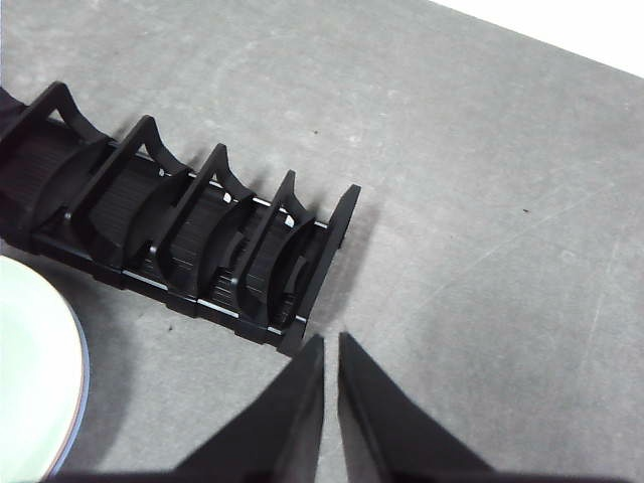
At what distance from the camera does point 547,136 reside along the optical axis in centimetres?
51.9

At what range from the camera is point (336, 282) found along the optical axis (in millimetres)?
386

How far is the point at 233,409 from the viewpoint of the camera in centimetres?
32.4

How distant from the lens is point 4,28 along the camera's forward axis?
47.3 centimetres

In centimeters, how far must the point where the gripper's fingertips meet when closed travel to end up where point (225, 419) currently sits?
23.1

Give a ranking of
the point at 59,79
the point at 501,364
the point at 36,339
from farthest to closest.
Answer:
the point at 59,79 → the point at 501,364 → the point at 36,339

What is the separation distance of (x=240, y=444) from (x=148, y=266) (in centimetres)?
31.0

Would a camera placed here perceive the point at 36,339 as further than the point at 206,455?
Yes

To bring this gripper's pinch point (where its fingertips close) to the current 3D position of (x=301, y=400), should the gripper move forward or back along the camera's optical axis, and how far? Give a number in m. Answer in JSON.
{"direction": "back", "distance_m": 0.038}

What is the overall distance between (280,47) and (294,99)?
0.269 ft

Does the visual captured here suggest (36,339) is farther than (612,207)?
No

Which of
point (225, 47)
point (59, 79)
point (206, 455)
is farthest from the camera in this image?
point (225, 47)

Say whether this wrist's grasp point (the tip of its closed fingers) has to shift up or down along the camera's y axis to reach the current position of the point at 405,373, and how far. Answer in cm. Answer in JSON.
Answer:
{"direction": "down", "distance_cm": 7.5}

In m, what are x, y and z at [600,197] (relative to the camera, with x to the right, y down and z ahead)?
(0.286, -0.045, 0.482)

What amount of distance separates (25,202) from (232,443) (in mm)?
326

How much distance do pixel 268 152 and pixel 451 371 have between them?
26.1 cm

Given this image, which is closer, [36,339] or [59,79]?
[36,339]

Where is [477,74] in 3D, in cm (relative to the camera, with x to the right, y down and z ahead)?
(18.0, -20.2, 55.6)

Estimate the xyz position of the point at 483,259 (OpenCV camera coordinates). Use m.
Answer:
(0.142, 0.018, 0.421)

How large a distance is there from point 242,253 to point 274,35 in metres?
0.29

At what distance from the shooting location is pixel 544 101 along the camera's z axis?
54.9cm

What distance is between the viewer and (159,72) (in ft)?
1.56

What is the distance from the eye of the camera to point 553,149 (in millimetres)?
509

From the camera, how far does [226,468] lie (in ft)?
0.22

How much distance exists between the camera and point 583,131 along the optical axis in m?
0.53

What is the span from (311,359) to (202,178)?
250 millimetres

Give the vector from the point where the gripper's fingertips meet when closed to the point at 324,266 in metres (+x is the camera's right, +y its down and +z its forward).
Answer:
(-0.005, -0.012, 0.181)
